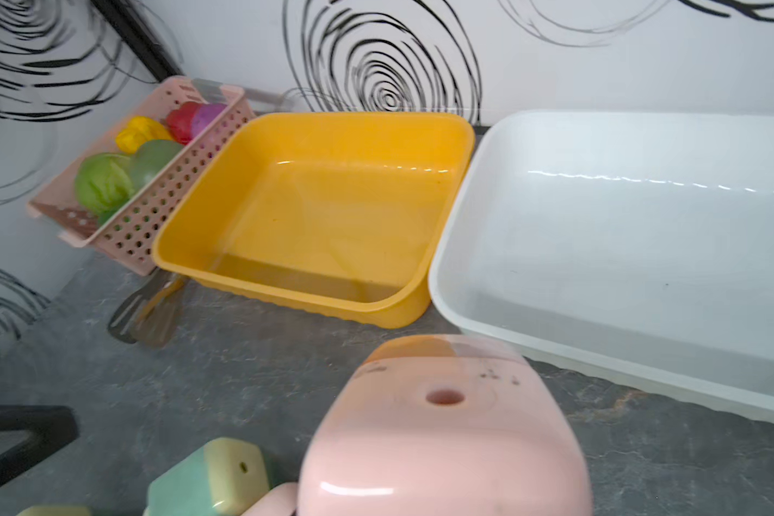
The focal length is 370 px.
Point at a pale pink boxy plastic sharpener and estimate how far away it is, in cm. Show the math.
Position in the image: (446, 510)
Opposite edges: (299, 481), (588, 481)
Size in the image = 588 - 299 = 289 px
Physical size ≈ 5.0 cm
Distance from the camera = focal length · physical size / size in the image = 370 · 5.0 / 289 = 6.4 cm
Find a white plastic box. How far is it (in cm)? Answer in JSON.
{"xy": [736, 263], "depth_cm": 32.5}
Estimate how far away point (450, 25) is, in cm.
45.5
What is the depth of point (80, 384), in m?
0.447
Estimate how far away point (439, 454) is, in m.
0.061
